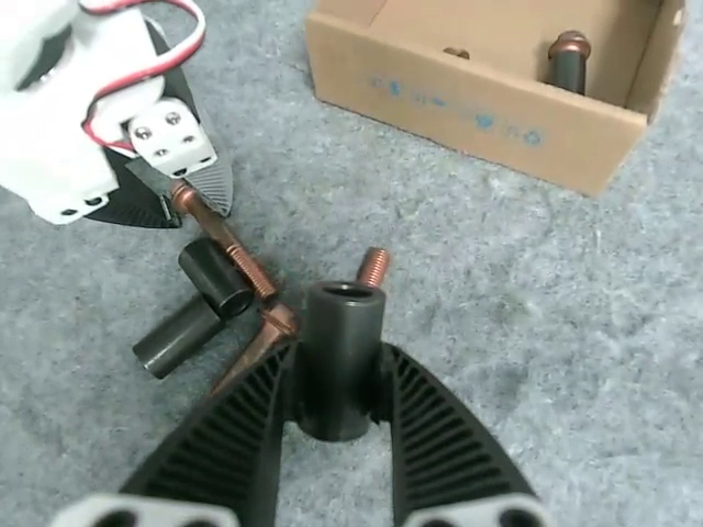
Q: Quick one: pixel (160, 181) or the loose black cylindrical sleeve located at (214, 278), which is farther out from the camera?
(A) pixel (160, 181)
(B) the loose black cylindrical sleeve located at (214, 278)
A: A
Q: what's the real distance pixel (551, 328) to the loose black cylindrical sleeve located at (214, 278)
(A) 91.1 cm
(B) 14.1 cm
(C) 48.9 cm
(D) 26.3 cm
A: B
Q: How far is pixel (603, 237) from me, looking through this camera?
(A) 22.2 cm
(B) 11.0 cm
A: A
